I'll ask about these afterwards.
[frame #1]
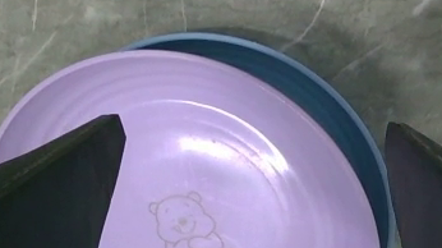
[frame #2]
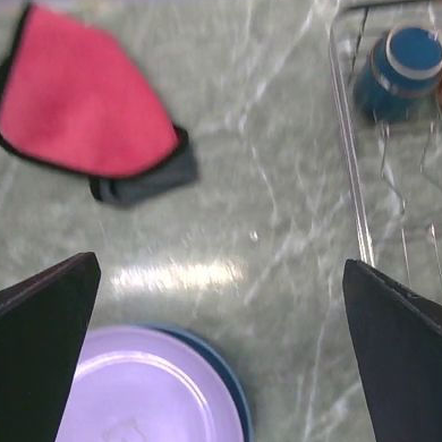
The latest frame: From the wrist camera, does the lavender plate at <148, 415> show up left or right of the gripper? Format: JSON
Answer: {"answer": "left"}
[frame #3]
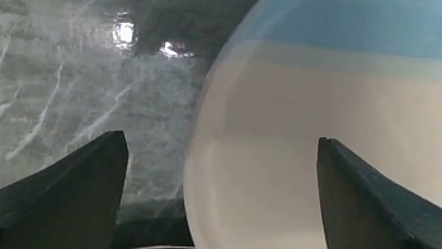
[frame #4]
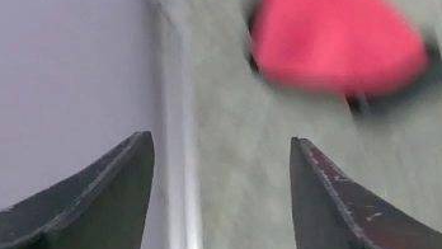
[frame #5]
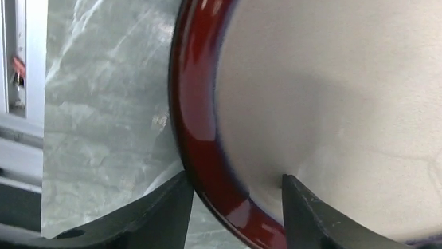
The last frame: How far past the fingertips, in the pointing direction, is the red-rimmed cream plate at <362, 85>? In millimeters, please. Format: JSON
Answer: {"answer_mm": 23}
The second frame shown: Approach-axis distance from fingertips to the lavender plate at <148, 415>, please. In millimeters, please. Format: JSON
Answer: {"answer_mm": 24}
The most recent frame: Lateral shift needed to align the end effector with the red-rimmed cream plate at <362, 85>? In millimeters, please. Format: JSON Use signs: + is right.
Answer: {"right_mm": 54}
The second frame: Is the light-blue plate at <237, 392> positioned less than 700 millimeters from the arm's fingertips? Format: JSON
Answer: {"answer": true}
